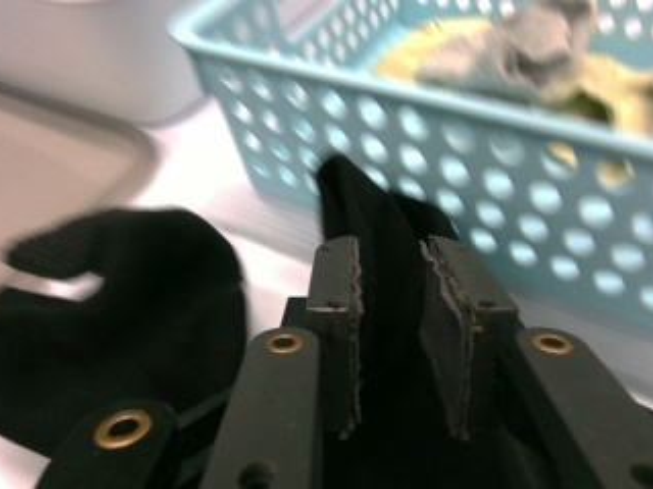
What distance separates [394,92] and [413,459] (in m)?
0.10

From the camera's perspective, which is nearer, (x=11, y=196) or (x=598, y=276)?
(x=598, y=276)

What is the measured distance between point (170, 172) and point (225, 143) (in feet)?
0.11

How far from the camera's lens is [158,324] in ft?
0.58

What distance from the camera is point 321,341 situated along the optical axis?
0.249 feet

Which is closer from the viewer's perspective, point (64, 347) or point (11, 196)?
point (64, 347)

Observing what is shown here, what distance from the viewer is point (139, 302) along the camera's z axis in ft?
0.59

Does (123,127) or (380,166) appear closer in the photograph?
(380,166)

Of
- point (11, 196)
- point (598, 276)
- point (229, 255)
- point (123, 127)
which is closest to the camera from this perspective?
point (598, 276)

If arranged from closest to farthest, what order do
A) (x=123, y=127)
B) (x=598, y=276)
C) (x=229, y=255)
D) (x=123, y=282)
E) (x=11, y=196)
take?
(x=598, y=276)
(x=123, y=282)
(x=229, y=255)
(x=11, y=196)
(x=123, y=127)

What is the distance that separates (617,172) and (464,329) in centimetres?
7.6

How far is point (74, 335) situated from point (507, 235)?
0.17 meters

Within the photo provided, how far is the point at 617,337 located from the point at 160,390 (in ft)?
0.55

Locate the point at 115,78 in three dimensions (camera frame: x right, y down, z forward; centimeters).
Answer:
(-11.3, -8.9, 24.3)

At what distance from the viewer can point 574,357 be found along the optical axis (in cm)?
6.4

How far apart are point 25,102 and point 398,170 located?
27.2 cm

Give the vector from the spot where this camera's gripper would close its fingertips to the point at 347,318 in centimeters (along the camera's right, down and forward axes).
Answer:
(-1.2, 0.6, -3.6)

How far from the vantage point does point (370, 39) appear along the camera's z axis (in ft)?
0.95

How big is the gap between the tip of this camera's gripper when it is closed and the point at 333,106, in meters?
0.07

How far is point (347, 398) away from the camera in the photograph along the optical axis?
0.252ft

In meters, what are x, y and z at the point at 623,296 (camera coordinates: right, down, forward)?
(0.103, 0.018, 0.148)

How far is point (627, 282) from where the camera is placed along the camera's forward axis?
0.14 metres

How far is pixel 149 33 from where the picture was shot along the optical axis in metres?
0.23

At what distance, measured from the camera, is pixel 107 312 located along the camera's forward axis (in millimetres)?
175

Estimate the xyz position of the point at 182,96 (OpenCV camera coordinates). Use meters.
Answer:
(-0.084, -0.087, 0.266)

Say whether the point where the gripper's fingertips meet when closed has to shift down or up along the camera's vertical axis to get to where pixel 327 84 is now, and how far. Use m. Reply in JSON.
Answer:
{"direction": "up", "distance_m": 0.058}

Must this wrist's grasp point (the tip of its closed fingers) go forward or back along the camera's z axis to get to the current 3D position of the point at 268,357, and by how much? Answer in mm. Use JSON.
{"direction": "back", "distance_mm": 45}
